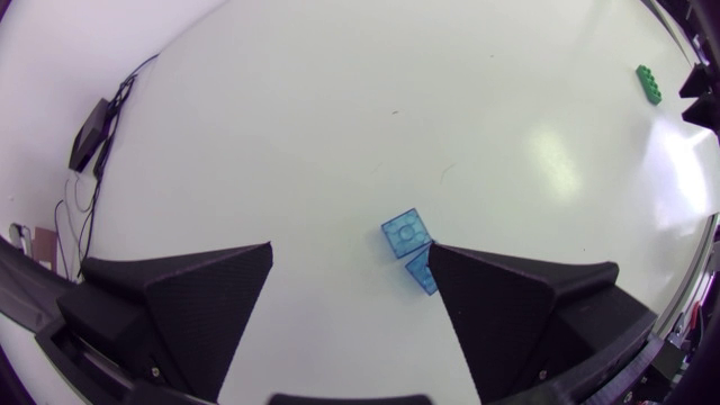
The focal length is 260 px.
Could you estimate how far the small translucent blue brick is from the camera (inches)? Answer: 7.6 in
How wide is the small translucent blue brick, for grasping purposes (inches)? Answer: 1.2 in
